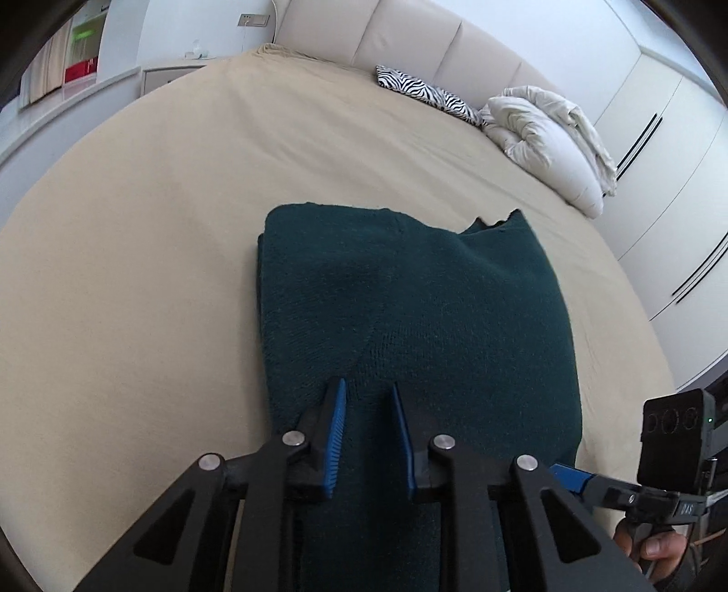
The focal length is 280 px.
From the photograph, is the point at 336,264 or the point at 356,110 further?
the point at 356,110

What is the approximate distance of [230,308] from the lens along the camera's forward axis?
0.418 feet

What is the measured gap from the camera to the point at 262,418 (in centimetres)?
10.6

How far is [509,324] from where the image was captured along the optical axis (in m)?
0.153

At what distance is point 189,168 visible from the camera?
171mm

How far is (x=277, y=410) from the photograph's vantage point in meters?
0.100

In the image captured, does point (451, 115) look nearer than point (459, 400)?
No

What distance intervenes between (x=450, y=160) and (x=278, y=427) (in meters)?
0.482

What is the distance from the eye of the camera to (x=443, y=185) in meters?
0.325

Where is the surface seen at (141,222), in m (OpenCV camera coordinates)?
(-0.142, -0.059, 0.129)

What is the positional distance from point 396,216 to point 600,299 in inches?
18.82

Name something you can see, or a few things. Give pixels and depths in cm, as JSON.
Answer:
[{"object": "zebra pillow", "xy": [427, 93], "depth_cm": 85.3}, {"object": "beige bed", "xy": [159, 205], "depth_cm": 14.1}, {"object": "dark green knit garment", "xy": [409, 296], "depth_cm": 14.0}, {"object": "bundled white duvet", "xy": [546, 141], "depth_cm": 65.9}]

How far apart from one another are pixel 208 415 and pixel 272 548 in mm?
75

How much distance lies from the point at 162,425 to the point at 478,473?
0.379 ft

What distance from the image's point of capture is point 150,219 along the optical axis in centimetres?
13.3

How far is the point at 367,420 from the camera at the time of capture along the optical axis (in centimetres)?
10.8

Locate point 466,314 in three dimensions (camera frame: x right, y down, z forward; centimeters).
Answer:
(5.5, -0.1, 14.5)

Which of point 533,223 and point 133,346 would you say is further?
point 533,223
